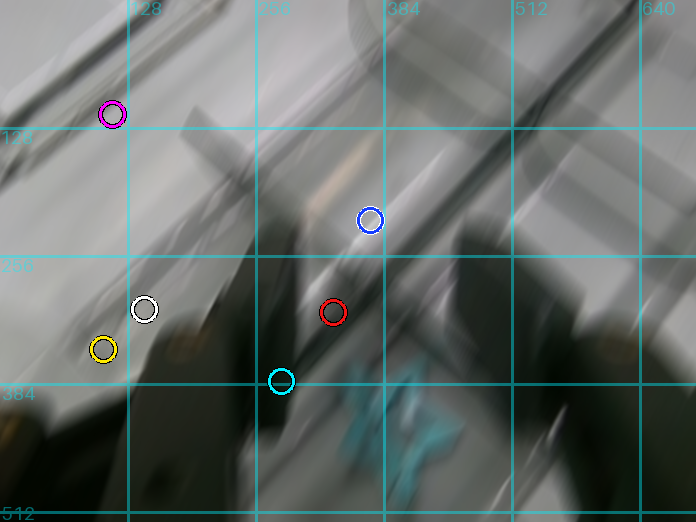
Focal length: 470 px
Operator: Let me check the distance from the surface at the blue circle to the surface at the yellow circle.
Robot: 7.7 cm.
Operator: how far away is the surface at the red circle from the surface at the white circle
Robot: 5.0 cm.
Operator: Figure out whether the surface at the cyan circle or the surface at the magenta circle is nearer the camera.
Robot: The surface at the cyan circle.
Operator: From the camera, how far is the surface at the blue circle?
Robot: 12.8 cm.
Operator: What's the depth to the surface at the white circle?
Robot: 12.4 cm.
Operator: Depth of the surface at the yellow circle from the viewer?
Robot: 12.0 cm.
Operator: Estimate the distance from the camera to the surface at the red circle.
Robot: 12.1 cm.
